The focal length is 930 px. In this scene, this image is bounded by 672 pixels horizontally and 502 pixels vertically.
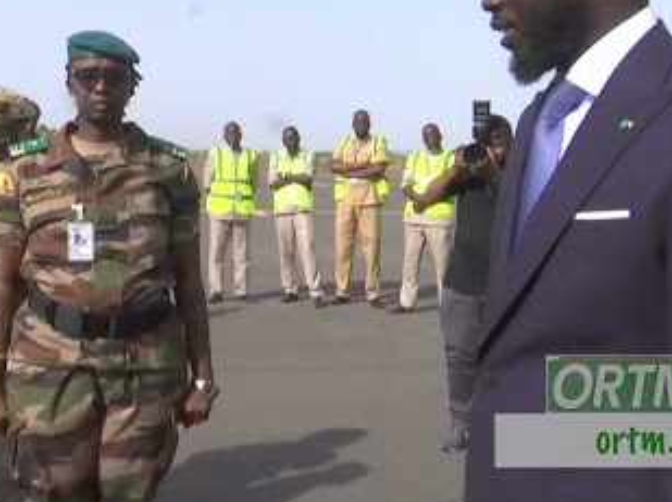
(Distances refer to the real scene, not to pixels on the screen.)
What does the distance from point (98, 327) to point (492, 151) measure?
2.10m

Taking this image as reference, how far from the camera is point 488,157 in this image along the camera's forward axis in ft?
13.7

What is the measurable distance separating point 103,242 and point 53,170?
0.29 metres

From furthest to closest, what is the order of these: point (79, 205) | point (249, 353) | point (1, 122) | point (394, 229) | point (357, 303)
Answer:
point (394, 229) > point (357, 303) > point (249, 353) > point (1, 122) > point (79, 205)

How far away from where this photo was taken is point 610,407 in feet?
5.97

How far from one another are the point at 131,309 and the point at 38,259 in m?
0.35

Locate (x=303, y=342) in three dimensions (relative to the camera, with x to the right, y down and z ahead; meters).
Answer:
(-0.26, 0.69, 7.25)

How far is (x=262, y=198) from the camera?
13.8 meters

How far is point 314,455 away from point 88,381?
2.20 metres

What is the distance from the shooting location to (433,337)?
7448 mm

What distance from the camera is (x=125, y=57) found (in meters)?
2.80

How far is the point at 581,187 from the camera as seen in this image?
1651mm

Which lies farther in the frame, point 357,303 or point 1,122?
point 357,303

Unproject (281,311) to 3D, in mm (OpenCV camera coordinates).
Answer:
(-492, 538, 8427)

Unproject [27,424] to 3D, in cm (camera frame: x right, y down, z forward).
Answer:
(-96, 54, 291)

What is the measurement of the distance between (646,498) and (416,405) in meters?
3.91

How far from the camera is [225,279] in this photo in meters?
9.58

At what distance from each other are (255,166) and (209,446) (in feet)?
15.1

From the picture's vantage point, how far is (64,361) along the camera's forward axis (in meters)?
2.85

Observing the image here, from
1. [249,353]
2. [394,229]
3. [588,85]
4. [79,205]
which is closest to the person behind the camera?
[588,85]

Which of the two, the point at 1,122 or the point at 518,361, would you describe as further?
the point at 1,122

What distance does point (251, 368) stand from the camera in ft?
21.1
